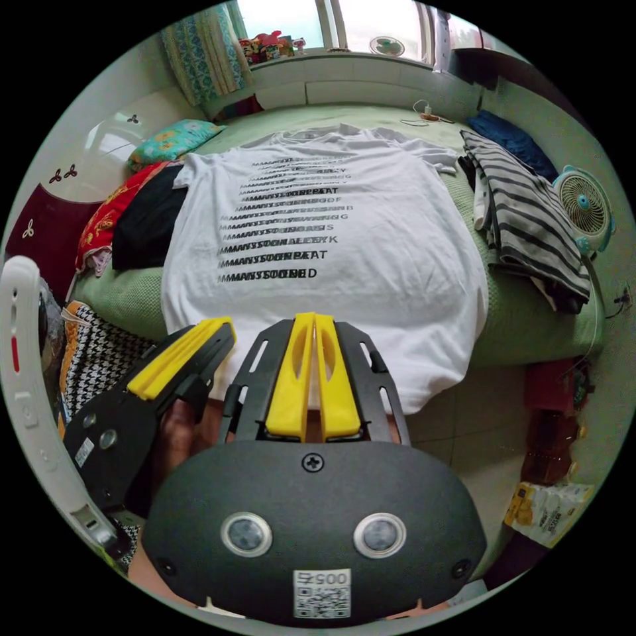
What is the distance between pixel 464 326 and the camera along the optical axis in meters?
0.182

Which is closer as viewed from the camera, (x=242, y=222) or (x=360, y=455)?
(x=360, y=455)

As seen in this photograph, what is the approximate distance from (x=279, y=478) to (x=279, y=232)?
0.911ft

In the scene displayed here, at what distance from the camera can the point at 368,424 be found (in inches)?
2.38

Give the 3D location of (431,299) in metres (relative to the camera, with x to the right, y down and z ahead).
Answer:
(0.132, -0.029, 0.197)

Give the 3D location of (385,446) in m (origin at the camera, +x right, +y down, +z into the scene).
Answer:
(0.020, 0.037, 0.048)

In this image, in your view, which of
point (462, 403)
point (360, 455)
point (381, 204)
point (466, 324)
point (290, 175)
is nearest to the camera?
point (360, 455)

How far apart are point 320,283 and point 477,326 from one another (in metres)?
0.207

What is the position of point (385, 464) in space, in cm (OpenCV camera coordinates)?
(1.9, 4.1, 4.3)

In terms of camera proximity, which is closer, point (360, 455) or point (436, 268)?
point (360, 455)

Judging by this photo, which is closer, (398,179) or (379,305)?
(379,305)

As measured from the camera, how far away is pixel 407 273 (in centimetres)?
20.7

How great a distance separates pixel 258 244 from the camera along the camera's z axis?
249mm

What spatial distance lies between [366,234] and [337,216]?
2.16 inches

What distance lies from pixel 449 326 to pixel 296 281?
19.5 cm

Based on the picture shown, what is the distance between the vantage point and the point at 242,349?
20.7cm

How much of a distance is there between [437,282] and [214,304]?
0.980 feet

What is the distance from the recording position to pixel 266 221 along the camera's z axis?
0.862 feet

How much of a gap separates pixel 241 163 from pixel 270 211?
24.8 centimetres

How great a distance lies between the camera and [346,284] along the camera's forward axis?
0.216 meters

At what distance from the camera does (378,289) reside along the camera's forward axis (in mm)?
210

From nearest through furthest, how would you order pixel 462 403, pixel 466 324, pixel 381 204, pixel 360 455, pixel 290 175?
pixel 360 455 → pixel 466 324 → pixel 381 204 → pixel 290 175 → pixel 462 403

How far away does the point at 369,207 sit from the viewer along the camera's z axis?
9.69 inches
